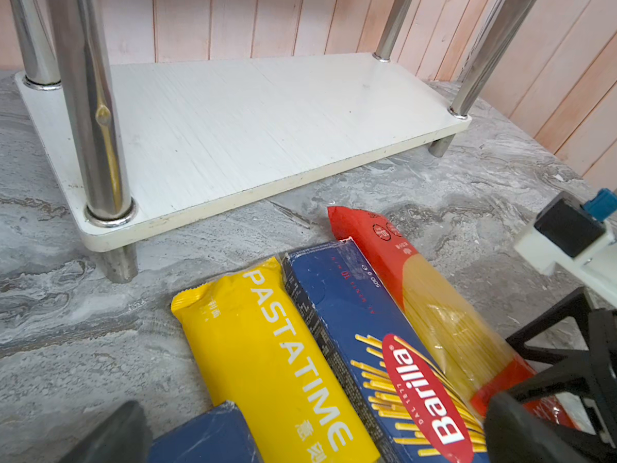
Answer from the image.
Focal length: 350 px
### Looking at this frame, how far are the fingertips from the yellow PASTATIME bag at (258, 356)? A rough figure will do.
roughly 14 cm

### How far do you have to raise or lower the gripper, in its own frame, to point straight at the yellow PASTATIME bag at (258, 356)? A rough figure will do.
down 9 cm

